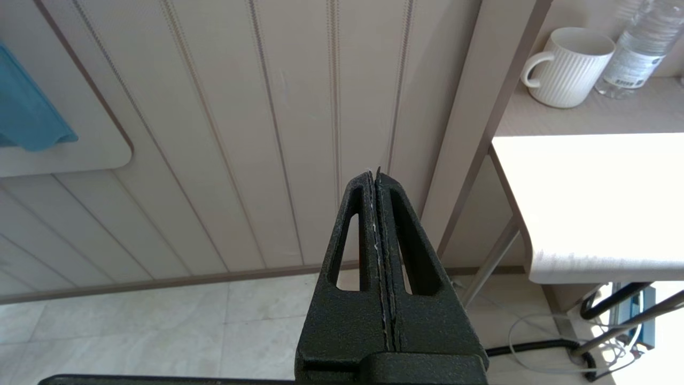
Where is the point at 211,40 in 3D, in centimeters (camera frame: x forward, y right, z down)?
(54.8, -20.2, -24.6)

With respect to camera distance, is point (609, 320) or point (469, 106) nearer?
point (469, 106)

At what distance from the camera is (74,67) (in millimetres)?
551

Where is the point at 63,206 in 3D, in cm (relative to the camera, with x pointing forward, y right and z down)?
(81.5, -64.4, 2.1)

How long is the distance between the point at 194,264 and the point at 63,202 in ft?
1.26

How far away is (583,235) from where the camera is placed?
1.365 ft

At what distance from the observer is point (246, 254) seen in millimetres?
1047

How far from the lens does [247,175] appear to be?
78.9cm

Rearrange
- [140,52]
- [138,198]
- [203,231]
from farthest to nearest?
[203,231]
[138,198]
[140,52]

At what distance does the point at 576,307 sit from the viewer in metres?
1.04

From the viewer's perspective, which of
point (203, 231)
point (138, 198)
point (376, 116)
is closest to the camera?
point (376, 116)

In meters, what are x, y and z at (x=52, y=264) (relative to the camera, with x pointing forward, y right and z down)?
(1.005, -0.826, 0.195)

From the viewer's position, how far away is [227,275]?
1.12 metres

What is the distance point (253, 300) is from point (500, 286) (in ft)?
2.62

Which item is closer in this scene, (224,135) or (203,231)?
(224,135)

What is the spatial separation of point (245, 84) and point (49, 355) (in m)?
1.06

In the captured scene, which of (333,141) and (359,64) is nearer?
(359,64)

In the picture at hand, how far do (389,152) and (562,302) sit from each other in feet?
2.55

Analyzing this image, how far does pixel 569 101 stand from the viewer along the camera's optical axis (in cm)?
55.6

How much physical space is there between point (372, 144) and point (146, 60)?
43.6cm

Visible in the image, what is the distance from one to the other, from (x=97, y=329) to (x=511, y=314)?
128.3 centimetres

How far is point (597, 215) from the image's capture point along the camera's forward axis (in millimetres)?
434

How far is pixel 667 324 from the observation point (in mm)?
1042
